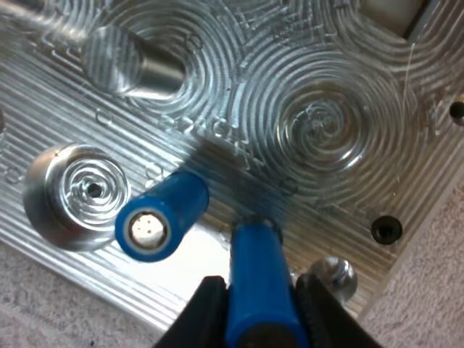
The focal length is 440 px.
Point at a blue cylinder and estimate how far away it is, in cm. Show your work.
Pixel: (154, 222)
Edge pixels: (138, 197), (186, 233)
Span in the image = √((186 - 138)² + (233 - 197)²) = 60 px
Actual span ≈ 1.6 cm
Distance from the camera = focal length · actual span / span in the image = 440 · 1.6 / 60 = 11.7 cm
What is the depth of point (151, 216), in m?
0.114
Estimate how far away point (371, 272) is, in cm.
15.8
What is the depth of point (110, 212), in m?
0.165
